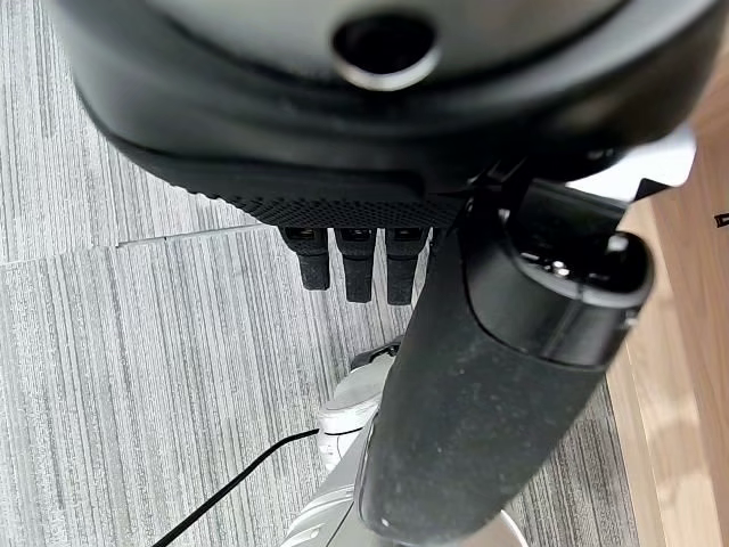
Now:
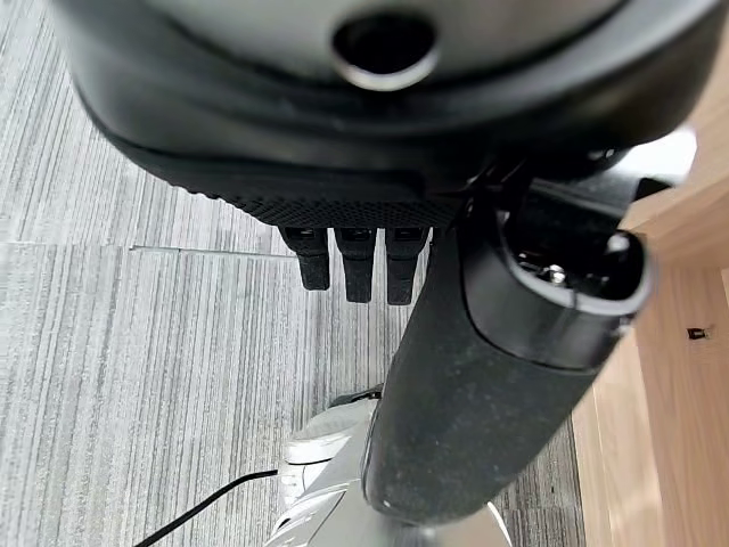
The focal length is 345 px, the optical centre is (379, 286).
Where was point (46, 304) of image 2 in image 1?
[54, 320]
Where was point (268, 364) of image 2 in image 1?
[281, 336]
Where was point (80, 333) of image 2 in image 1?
[95, 340]
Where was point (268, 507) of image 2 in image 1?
[312, 466]
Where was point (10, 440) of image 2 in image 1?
[63, 450]
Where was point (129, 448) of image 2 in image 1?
[171, 437]
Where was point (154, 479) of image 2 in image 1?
[202, 460]
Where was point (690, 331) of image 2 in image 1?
[718, 218]
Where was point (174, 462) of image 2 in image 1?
[217, 441]
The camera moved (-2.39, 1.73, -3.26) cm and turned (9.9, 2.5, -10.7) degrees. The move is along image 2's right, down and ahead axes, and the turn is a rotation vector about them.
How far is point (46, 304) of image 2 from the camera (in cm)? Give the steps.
Same point in image 1: (54, 320)
Lens distortion: small
Corrected for the turn = (54, 320) rotated by (-9.9, -2.5, 10.7) degrees = (12, 317)
Shift in x = 12 − 46 = -34 px
Pixels from centre = 12 − 379 = -367 px
Depth = (focal length × move right − pixels from centre × move ahead) ÷ shift = (345 × (-2.39) − (-367) × (-3.26)) ÷ (-34) = (-824.55 − 1196.42) ÷ (-34) = -2020.97 ÷ (-34) = 59.4 cm
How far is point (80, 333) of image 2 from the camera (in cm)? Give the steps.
Same point in image 1: (95, 340)
Lens distortion: small
Corrected for the turn = (95, 340) rotated by (-9.9, -2.5, 10.7) degrees = (48, 346)
Shift in x = 48 − 80 = -32 px
Pixels from centre = 48 − 379 = -331 px
Depth = (focal length × move right − pixels from centre × move ahead) ÷ shift = (345 × (-2.39) − (-331) × (-3.26)) ÷ (-32) = (-824.55 − 1079.06) ÷ (-32) = -1903.61 ÷ (-32) = 59.5 cm
